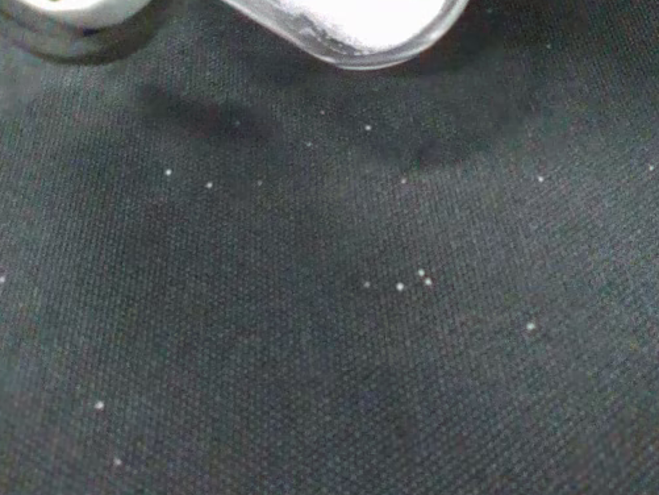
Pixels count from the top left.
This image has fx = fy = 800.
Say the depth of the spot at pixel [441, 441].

0.084m

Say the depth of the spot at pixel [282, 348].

0.093m

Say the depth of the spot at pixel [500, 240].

0.102m

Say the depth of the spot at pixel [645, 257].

0.098m

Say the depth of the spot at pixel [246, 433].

0.086m

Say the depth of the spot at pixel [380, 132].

0.117m

